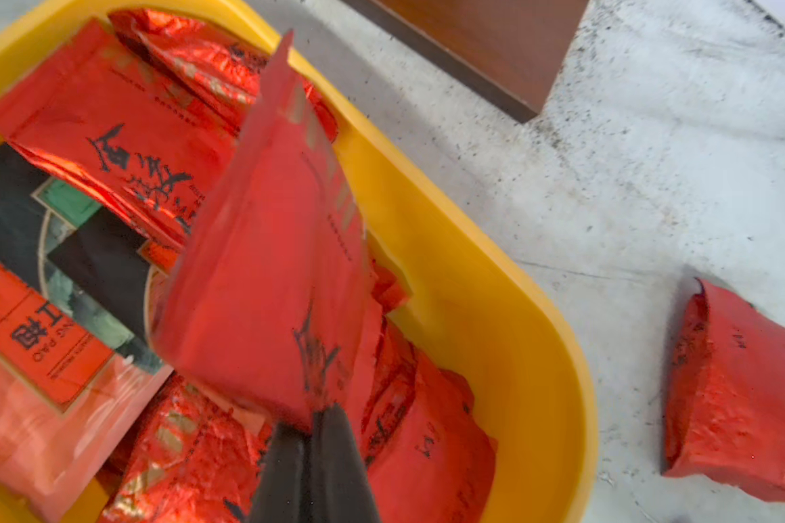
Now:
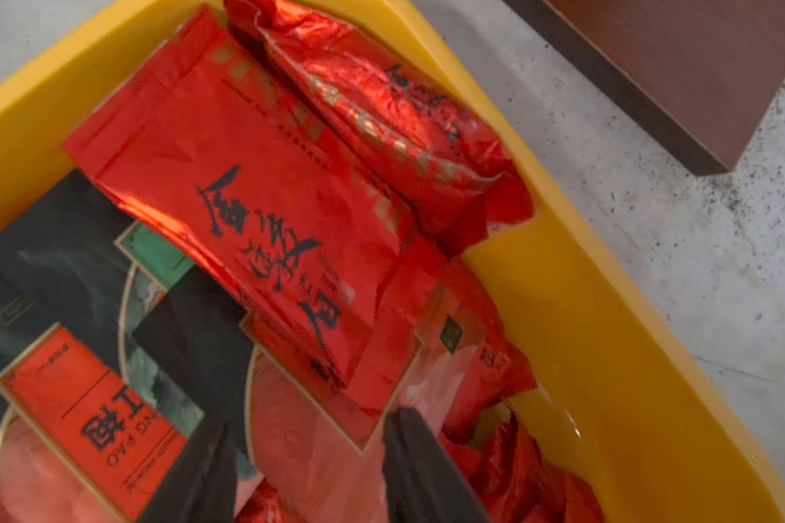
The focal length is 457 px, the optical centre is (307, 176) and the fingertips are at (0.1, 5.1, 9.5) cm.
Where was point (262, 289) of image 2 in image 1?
[143, 207]
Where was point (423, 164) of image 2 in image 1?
[259, 108]
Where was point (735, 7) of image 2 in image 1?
out of view
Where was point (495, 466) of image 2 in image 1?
[369, 355]
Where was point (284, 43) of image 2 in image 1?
[155, 40]
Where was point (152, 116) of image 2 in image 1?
[53, 94]
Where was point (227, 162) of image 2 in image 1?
[112, 121]
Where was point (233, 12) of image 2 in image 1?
[116, 23]
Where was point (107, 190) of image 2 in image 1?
[20, 146]
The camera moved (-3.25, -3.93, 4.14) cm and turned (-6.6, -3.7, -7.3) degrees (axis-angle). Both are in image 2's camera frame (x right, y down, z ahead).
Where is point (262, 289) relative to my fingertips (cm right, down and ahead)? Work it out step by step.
Same point in image 1: (143, 207)
Lens distortion: small
With the camera's turn undone = (143, 207) rotated by (6.6, 3.7, 7.3) degrees = (176, 135)
Shift in y = 135 − 289 = -154 px
Pixels from centre = 135 − 176 = -41 px
Depth = (focal length × move down − pixels from centre × move ahead) ÷ shift = (457 × (-3.93) − (-41) × 4.14) ÷ (-154) = (-1796.01 − (-169.74)) ÷ (-154) = -1626.27 ÷ (-154) = 10.6 cm
Right of the camera = (x − centre x) × depth ÷ focal length = (262 − 307) × 10.6 ÷ 457 = -1.0 cm
Down from the camera = (y − centre y) × depth ÷ focal length = (289 − 176) × 10.6 ÷ 457 = 2.6 cm
Offset = (right, down, depth) − fingertips = (-1.0, 2.6, 10.6) − (0.1, 5.1, 9.5) = (-1.1, -2.5, 1.1) cm
Between the fingers? no
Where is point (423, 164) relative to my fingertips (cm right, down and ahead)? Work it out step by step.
Same point in image 1: (259, 108)
Lens distortion: small
With the camera's turn undone = (259, 108) rotated by (6.6, 3.7, 7.3) degrees = (300, 50)
Shift in x = 300 − 423 = -123 px
Pixels from centre = 300 − 307 = -7 px
Depth = (focal length × move right − pixels from centre × move ahead) ÷ shift = (457 × (-3.25) − (-7) × 4.14) ÷ (-123) = (-1485.25 − (-28.98)) ÷ (-123) = -1456.27 ÷ (-123) = 11.8 cm
Right of the camera = (x − centre x) × depth ÷ focal length = (423 − 307) × 11.8 ÷ 457 = 3.0 cm
Down from the camera = (y − centre y) × depth ÷ focal length = (164 − 176) × 11.8 ÷ 457 = -0.3 cm
Offset = (right, down, depth) − fingertips = (3.0, -0.3, 11.8) − (0.1, 5.1, 9.5) = (2.9, -5.4, 2.3) cm
Between the fingers? no
